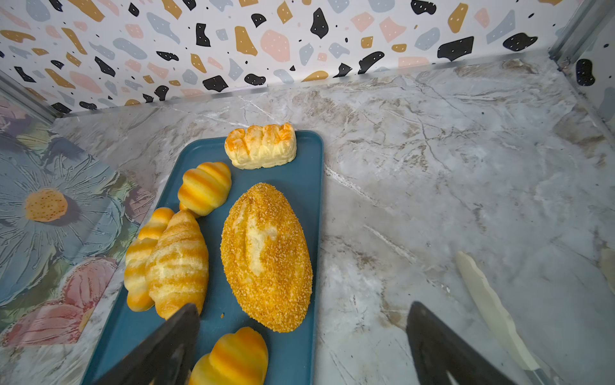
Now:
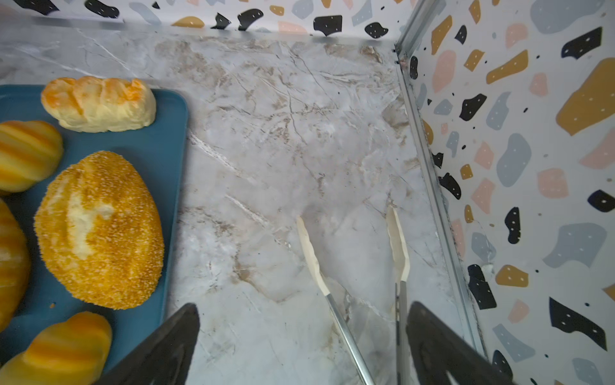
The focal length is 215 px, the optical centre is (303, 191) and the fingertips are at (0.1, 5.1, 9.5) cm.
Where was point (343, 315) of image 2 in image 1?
out of view
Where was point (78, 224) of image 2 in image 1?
[254, 243]
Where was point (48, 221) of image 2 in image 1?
[235, 238]
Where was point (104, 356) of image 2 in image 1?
[263, 378]
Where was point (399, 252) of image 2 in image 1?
out of view
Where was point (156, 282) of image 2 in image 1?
[307, 309]
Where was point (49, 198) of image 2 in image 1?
[234, 219]
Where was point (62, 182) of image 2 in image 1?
[242, 206]
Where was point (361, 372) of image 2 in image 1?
out of view
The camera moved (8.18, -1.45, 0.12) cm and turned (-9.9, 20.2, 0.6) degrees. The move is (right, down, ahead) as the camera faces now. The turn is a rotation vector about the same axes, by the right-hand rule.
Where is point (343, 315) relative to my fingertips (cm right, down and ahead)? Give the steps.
In image 1: out of view, so can't triangulate
Estimated depth ≈ 26.1 cm
Right of the camera ≈ 4.9 cm
Down from the camera ≈ 14.0 cm
Offset = (right, down, depth) − fingertips = (4.9, 14.0, 26.1) − (0.1, 5.1, 9.5) = (4.8, 8.9, 16.6) cm
Is that point where the fingertips would close? no
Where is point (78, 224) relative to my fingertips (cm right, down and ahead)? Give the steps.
In image 1: (254, 243)
Lens distortion: small
With the camera's turn undone = (254, 243) rotated by (9.9, -20.2, -0.6) degrees = (166, 211)
Shift in x = 166 − 78 = 88 px
Pixels from centre = 166 − 303 = -137 px
Depth = (focal length × move right − pixels from centre × move ahead) ÷ shift = (215 × 8.18 − (-137) × 0.12) ÷ 88 = (1758.7 − (-16.44)) ÷ 88 = 1775.14 ÷ 88 = 20.2 cm
Right of the camera ≈ -21.1 cm
Down from the camera ≈ 2.9 cm
Offset = (right, down, depth) − fingertips = (-21.1, 2.9, 20.2) − (0.1, 5.1, 9.5) = (-21.2, -2.2, 10.7) cm
Is that point where the fingertips would close? no
